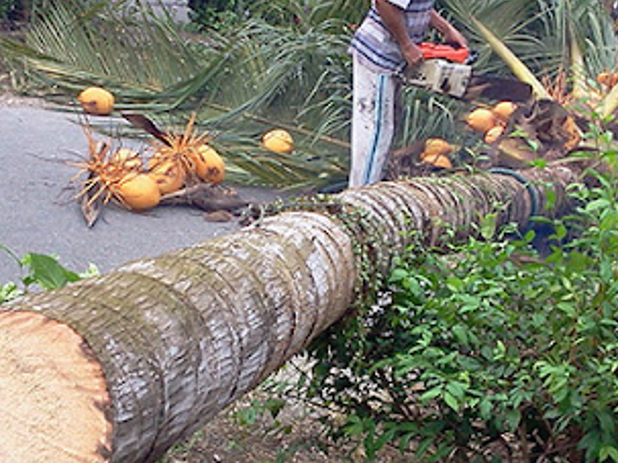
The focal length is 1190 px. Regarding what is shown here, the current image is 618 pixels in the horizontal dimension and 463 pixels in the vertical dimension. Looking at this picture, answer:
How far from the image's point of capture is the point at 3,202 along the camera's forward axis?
260 inches

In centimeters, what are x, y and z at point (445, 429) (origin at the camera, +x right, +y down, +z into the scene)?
(30, 44, 263)

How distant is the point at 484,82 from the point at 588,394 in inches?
176

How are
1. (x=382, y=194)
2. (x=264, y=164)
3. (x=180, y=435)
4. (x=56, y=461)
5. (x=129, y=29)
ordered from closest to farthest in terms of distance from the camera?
(x=56, y=461) < (x=180, y=435) < (x=382, y=194) < (x=264, y=164) < (x=129, y=29)

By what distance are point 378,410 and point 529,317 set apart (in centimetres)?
42

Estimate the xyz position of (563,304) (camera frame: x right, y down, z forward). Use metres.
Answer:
(0.53, 0.15, 2.45)

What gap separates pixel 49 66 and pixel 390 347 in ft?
22.0

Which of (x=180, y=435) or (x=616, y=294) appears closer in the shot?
(x=180, y=435)

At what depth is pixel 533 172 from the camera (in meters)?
5.25

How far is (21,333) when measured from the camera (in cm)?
183

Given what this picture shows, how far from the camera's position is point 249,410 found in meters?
2.87

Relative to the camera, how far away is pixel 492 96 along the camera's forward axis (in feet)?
22.4

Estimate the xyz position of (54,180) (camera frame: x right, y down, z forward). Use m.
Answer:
(-1.52, -0.30, 7.16)

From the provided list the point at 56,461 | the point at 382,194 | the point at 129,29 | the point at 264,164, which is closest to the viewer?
the point at 56,461

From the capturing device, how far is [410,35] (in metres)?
6.18

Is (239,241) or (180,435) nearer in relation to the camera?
(180,435)

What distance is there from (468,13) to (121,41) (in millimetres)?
2708

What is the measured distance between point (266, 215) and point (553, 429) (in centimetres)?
90

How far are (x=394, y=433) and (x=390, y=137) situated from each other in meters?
3.77

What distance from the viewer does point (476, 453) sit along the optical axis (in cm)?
263

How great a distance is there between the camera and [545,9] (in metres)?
7.52

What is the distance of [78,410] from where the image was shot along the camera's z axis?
1776 millimetres

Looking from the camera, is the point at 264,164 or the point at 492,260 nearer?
the point at 492,260
